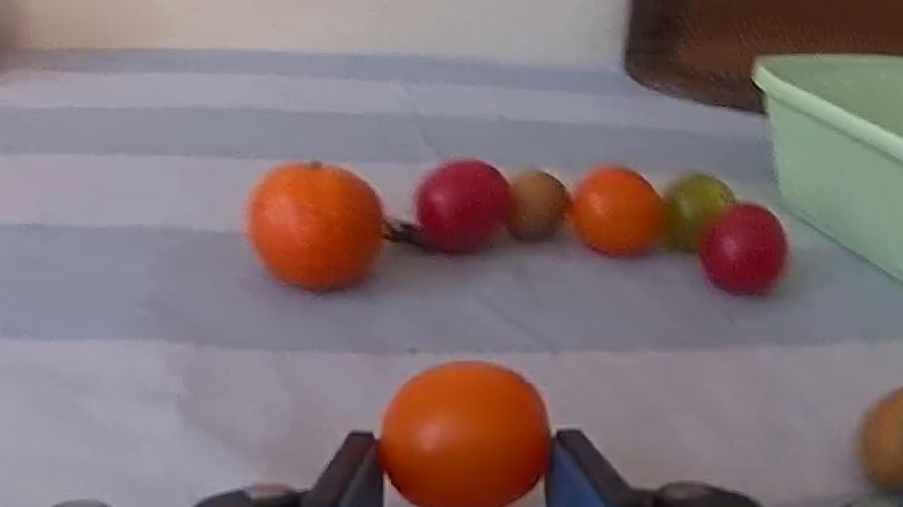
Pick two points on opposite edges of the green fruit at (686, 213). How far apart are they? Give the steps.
Actual size: about 2.9 cm
Edges: (664, 242), (715, 177)
Size in the image = sqrt((715 - 664)^2 + (242 - 177)^2) = 83 px
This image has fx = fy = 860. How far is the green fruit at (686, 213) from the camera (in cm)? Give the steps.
Distance = focal length * actual size / size in the image = 860 * 2.9 / 83 = 30.0 cm
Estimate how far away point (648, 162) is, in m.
0.371
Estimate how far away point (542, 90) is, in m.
0.462
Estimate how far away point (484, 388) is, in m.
0.149
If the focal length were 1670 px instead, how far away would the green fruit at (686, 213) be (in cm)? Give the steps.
Distance = focal length * actual size / size in the image = 1670 * 2.9 / 83 = 58.3 cm
